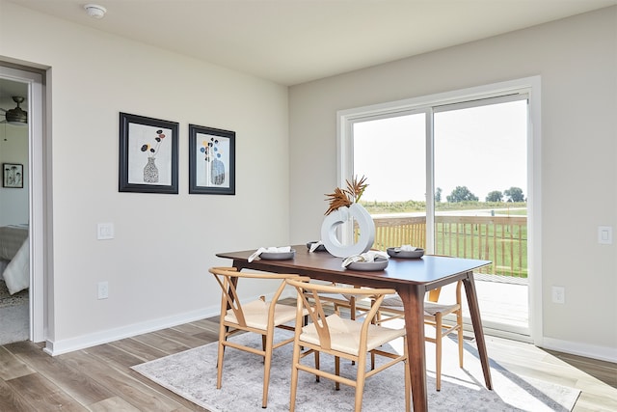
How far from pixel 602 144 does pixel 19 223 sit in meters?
4.29

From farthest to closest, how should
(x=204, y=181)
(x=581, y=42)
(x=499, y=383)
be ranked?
(x=204, y=181) → (x=581, y=42) → (x=499, y=383)

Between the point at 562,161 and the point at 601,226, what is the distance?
53 centimetres

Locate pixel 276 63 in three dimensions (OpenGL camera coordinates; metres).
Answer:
(-0.31, 1.38, -4.18)

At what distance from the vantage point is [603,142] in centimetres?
303

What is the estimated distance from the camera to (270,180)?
4836 millimetres

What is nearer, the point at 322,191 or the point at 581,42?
the point at 581,42

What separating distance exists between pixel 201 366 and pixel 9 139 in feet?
7.24

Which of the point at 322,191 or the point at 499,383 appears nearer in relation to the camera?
the point at 499,383

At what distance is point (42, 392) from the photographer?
2482 millimetres

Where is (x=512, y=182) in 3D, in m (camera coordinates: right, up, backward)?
(1.67, 0.19, -3.54)

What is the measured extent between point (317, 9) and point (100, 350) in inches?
115

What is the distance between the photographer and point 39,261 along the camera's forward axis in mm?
3295

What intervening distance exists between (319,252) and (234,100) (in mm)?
2182

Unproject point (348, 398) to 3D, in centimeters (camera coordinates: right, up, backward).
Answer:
(22, -107, -242)

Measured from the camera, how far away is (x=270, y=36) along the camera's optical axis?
3484 millimetres

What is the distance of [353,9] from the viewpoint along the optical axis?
301 centimetres

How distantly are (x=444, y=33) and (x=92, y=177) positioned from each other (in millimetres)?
2982

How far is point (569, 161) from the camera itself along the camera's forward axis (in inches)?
125

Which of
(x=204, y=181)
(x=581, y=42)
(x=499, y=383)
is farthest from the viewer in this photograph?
(x=204, y=181)

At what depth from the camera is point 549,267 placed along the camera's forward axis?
10.7 ft

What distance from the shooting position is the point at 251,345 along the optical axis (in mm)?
3348

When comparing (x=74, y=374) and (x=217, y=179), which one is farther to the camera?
(x=217, y=179)
